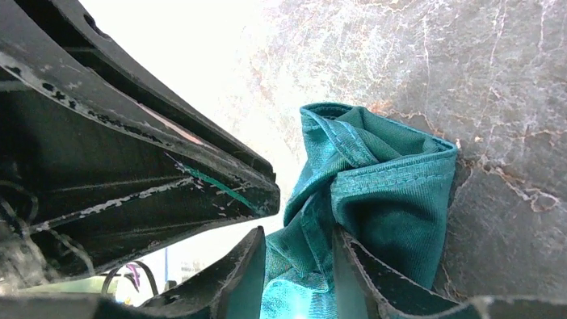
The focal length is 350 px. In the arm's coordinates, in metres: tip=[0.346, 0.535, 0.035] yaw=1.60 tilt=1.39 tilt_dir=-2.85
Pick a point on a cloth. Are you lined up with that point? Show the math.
Cloth: pixel (371, 187)
Where the gripper would land if lowered vertically: (299, 234)
Offset right in the picture ≈ 0.050 m
Offset up in the picture ≈ 0.004 m
Picture right, in the arm's axes = (cos(yaw), sin(yaw)) = (cos(1.60), sin(1.60)) = (-0.029, 1.000)
Picture up, in the arm's axes = (-sin(yaw), cos(yaw)) = (-1.000, -0.029)
Move = offset right × picture right + offset up × picture up = 0.050 × (-0.029, 1.000) + 0.004 × (-1.000, -0.029) = (-0.005, 0.050) m
Target = tip + move = (0.346, 0.535) + (-0.005, 0.050) = (0.341, 0.585) m
Distance to move = √((-0.005)² + 0.050²) = 0.050 m
Lined up (within 0.02 m)? 0.050 ≥ 0.02, so no
